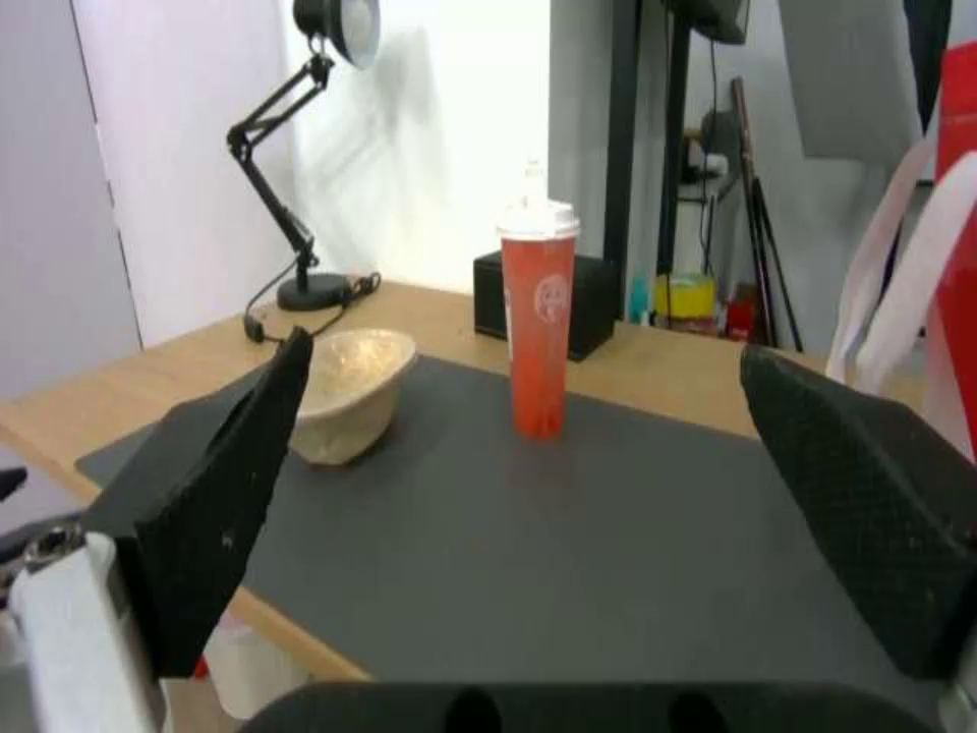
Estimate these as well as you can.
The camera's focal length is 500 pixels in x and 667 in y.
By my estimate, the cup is 51.2 centimetres from the camera.
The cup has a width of 7.0 centimetres.
